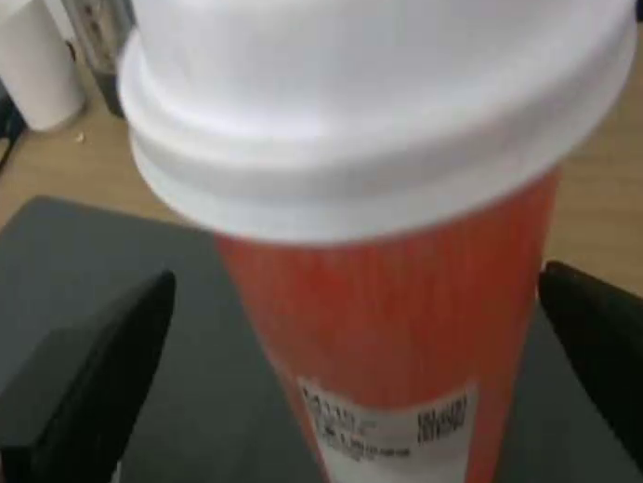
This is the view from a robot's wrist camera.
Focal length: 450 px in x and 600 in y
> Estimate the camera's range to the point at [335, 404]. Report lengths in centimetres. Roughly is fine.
The camera is separated from the point at [335, 404] by 10 centimetres.
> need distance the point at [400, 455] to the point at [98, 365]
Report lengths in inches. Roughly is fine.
Measured point to point, the point at [400, 455] and the point at [98, 365] are 3 inches apart.
